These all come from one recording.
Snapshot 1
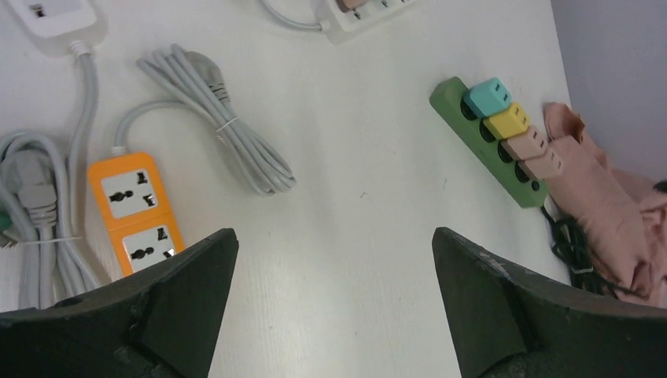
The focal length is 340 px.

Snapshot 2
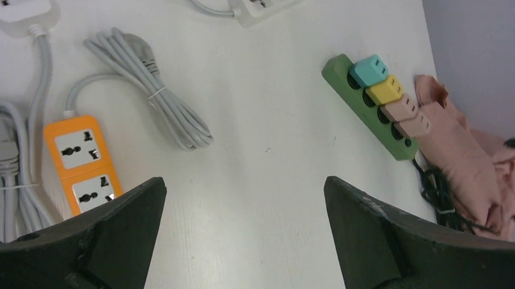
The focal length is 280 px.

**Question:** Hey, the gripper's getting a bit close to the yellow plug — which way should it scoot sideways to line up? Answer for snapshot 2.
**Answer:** left

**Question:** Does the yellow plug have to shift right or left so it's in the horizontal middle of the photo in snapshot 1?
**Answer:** right

